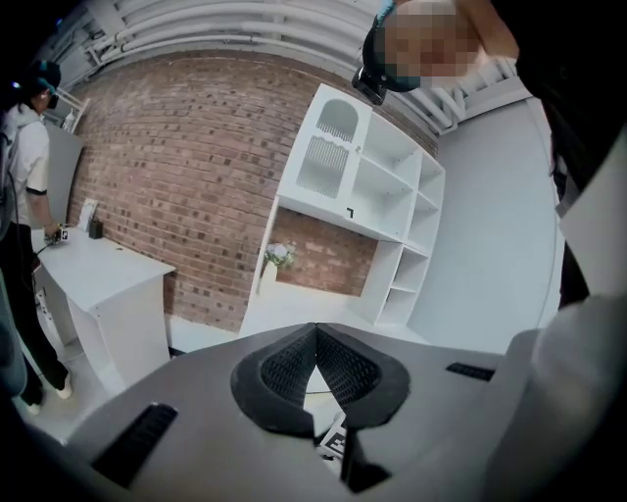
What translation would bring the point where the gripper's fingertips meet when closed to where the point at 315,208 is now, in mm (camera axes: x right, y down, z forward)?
(0, -229, 493)

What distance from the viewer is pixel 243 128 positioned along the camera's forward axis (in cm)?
69.3

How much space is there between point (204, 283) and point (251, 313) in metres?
0.458

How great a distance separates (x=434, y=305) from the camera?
0.955 metres

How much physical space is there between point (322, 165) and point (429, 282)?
122.8cm

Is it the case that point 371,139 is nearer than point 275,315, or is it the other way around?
point 275,315

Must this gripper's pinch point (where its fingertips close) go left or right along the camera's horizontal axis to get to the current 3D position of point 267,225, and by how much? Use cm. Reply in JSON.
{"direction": "left", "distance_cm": 18.8}

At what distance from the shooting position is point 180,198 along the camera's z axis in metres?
0.663

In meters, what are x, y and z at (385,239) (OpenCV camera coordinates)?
(0.432, -0.065, 0.843)

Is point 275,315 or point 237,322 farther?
point 237,322

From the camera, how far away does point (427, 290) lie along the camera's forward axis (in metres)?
1.045

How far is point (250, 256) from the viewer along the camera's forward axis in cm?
82.4

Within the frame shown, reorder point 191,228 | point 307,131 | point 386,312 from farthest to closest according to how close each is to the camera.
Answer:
point 386,312 > point 191,228 > point 307,131

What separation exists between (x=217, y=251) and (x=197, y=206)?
288mm

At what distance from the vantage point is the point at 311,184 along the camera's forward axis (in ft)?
1.835

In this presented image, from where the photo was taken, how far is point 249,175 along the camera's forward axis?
2.475ft

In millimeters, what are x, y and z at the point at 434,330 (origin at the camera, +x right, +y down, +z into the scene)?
(945, 634, 885)

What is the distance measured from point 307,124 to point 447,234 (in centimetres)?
128.6

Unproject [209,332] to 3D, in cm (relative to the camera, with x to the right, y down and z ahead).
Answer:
(-70.7, 55.7, 79.7)

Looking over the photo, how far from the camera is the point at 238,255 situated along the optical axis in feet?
2.641

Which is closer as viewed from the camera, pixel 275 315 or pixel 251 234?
pixel 275 315

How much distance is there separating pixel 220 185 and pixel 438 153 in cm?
196.0

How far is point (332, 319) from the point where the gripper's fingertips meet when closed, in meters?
0.692

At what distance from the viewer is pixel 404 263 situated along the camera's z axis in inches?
38.56

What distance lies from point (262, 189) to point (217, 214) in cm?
29.4

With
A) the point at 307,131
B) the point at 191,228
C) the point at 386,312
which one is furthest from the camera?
the point at 386,312

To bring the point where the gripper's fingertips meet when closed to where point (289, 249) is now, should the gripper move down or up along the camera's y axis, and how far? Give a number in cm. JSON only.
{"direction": "up", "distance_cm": 5.8}
